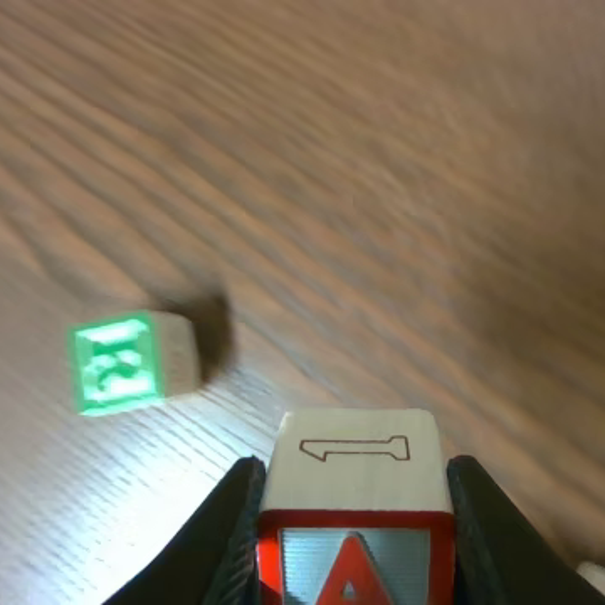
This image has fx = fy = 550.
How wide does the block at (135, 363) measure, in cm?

4.1 cm

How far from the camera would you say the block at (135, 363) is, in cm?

17.5 cm

